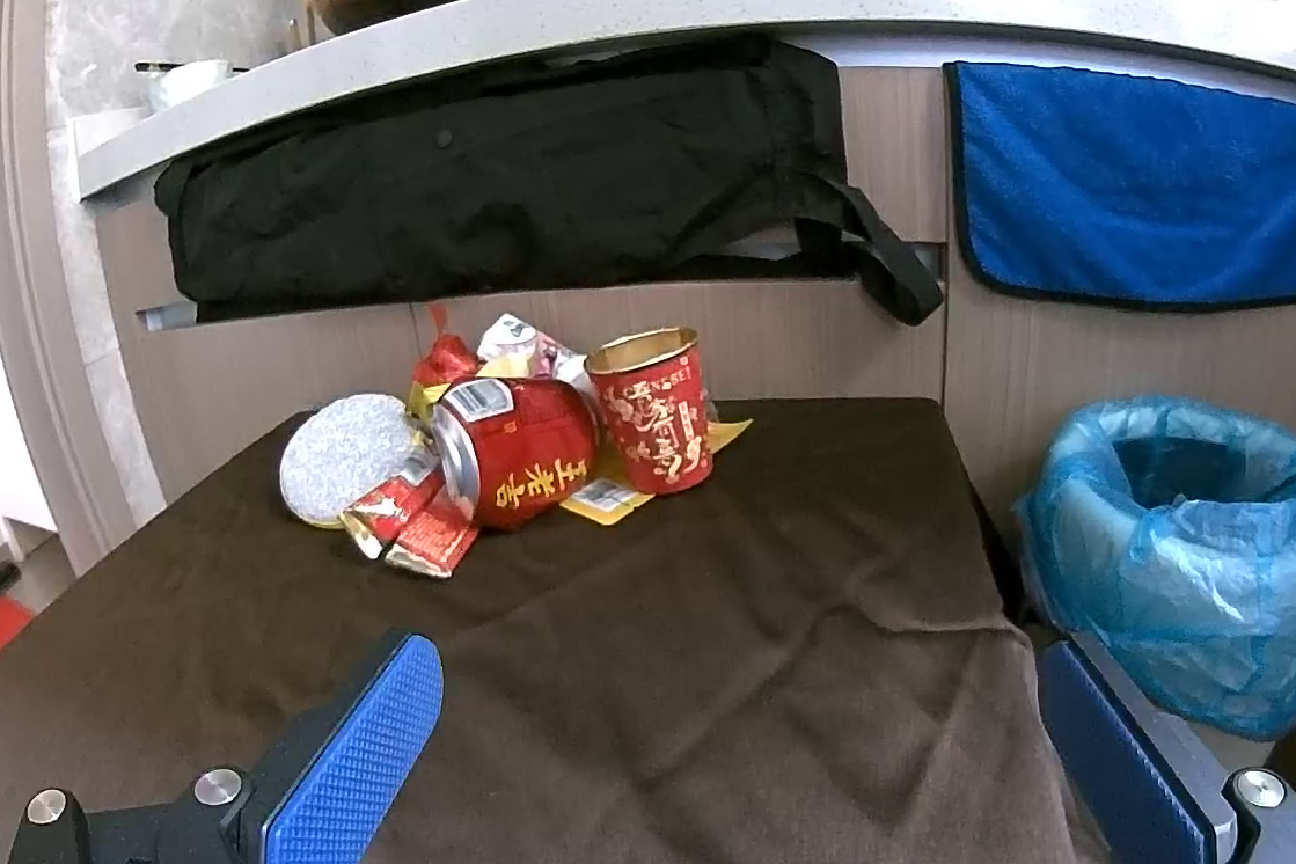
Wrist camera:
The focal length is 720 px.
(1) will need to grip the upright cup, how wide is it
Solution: 6.1 cm.
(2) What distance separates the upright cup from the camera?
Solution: 39.2 cm.
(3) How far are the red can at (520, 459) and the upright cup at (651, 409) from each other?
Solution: 7.8 cm.
